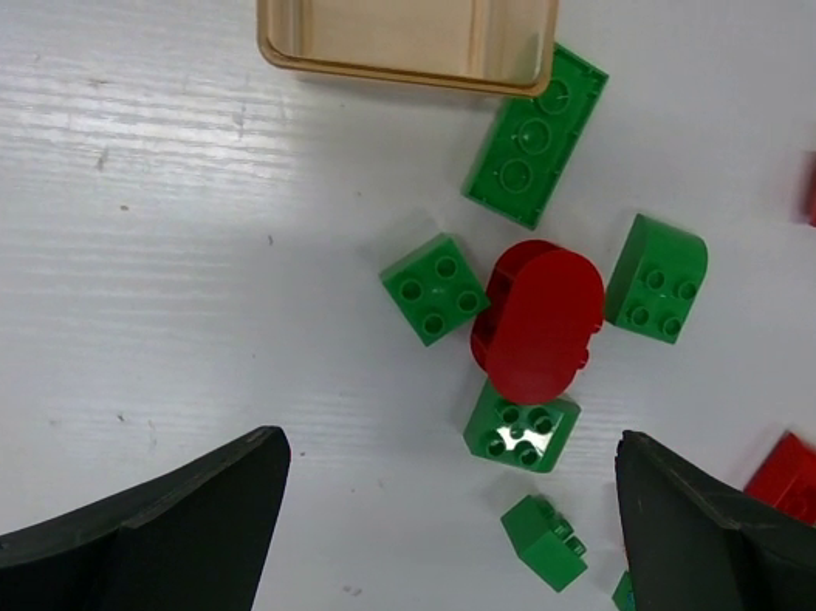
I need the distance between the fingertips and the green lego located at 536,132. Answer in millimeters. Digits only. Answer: 141
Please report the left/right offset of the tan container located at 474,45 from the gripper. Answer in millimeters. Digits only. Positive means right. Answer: 8
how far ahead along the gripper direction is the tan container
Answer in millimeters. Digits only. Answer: 156
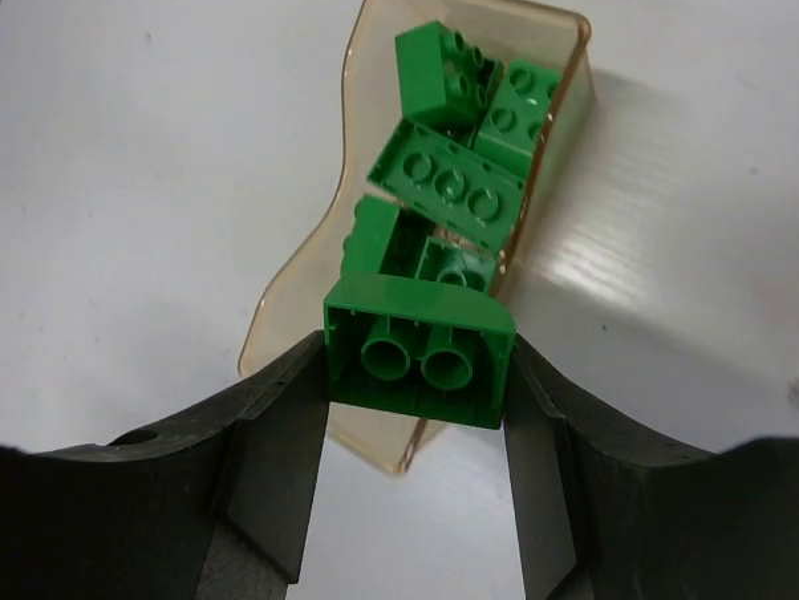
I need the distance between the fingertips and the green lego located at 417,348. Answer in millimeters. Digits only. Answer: 16
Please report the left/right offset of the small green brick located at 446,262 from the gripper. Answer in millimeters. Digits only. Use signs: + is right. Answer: 10
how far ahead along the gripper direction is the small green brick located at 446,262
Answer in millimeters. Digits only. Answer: 61
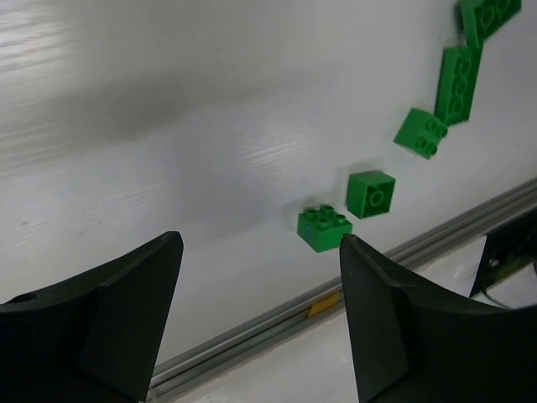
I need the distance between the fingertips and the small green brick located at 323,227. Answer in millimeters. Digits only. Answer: 113
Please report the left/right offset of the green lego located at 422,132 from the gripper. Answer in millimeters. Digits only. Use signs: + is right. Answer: 129
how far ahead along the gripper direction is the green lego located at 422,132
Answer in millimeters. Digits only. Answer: 132
